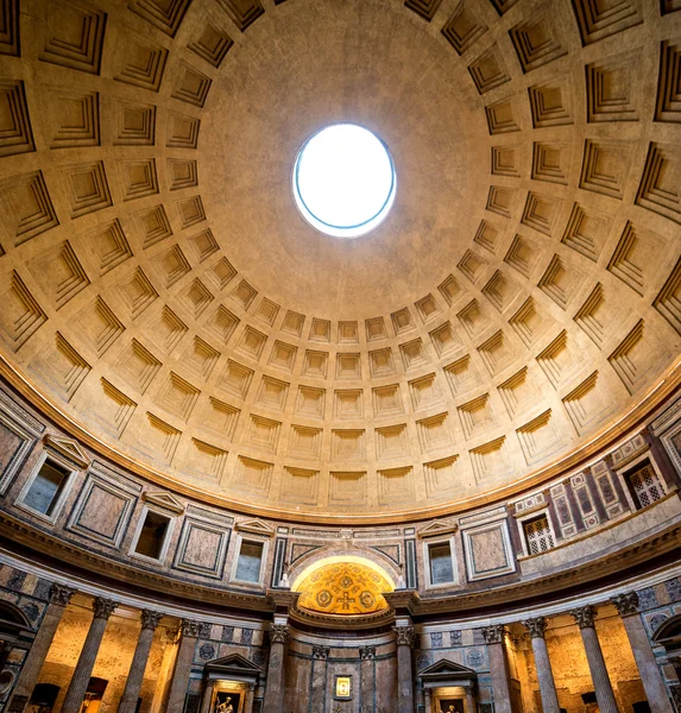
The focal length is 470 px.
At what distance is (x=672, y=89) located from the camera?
14.8m

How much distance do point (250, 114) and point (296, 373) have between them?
13393mm

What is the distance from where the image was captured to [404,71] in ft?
62.8

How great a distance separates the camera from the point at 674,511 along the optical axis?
15.6 metres

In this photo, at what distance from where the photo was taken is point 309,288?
1033 inches

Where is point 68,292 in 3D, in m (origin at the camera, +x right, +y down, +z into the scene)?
(-11.58, -2.70, 20.19)

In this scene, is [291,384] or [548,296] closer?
[548,296]

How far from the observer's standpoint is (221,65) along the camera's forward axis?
1842 centimetres

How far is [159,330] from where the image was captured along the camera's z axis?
23.9m

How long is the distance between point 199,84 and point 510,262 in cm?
1560

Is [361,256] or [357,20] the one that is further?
[361,256]

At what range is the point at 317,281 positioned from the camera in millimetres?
26125

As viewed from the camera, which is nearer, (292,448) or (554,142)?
(554,142)

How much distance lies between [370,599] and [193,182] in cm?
2119

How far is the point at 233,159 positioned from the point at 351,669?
23275 millimetres

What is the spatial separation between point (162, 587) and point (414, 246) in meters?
19.6

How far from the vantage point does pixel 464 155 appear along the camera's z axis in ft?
69.0

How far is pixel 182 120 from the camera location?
1955 cm

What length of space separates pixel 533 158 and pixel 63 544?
2370 centimetres

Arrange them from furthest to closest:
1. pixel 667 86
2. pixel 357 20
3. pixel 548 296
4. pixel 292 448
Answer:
pixel 292 448 → pixel 548 296 → pixel 357 20 → pixel 667 86

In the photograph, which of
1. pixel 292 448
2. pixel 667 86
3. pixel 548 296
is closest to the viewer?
pixel 667 86

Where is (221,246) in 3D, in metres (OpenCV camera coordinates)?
(-6.03, -5.57, 24.06)

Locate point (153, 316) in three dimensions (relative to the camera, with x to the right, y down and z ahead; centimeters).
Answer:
(-918, -196, 2336)
